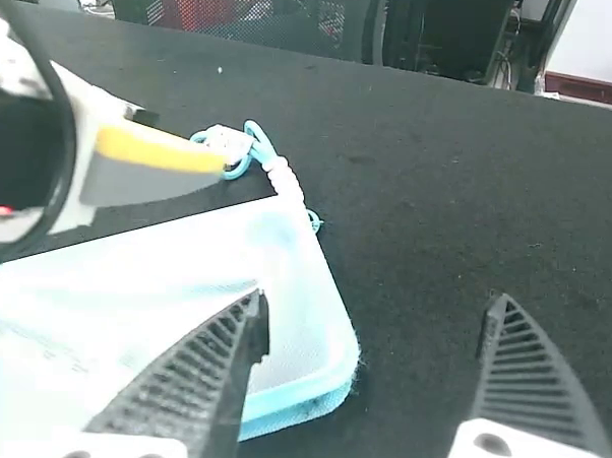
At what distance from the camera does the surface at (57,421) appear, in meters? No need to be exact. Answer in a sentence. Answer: Looking through the camera, the surface at (57,421) is about 0.23 meters away.
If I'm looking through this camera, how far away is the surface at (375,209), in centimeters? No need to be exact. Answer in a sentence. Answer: The surface at (375,209) has a depth from the camera of 31 centimeters.
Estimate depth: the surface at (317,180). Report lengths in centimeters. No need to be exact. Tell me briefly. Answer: The surface at (317,180) sits 33 centimeters from the camera.
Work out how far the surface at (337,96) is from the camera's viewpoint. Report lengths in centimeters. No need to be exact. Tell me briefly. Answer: The surface at (337,96) sits 38 centimeters from the camera.
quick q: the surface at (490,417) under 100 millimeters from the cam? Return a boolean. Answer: True
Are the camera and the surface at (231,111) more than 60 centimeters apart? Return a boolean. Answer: False
